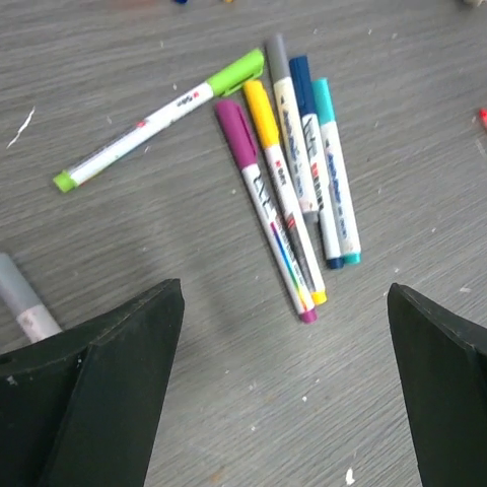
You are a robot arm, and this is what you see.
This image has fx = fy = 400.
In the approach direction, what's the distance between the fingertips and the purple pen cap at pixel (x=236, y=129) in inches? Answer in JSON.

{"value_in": 4.7}

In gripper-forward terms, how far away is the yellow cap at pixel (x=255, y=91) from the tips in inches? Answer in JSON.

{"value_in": 5.6}

